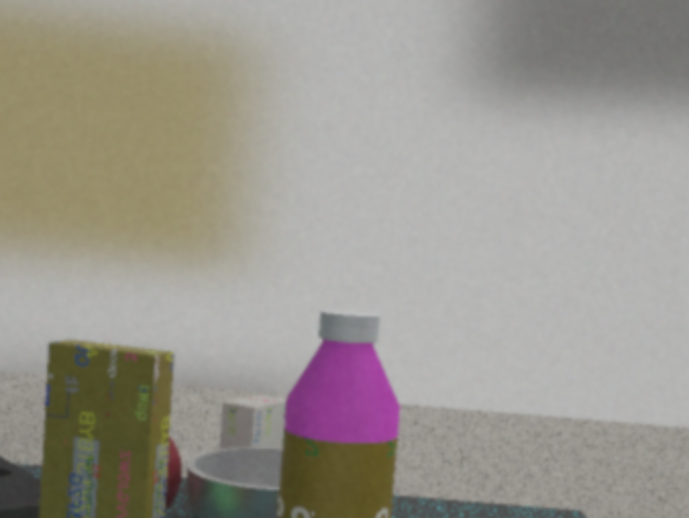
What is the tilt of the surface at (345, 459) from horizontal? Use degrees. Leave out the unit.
90
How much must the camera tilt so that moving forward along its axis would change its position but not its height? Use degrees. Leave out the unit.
0
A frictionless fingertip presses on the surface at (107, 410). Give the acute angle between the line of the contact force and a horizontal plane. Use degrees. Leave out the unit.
0
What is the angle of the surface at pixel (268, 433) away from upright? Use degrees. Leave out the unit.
0
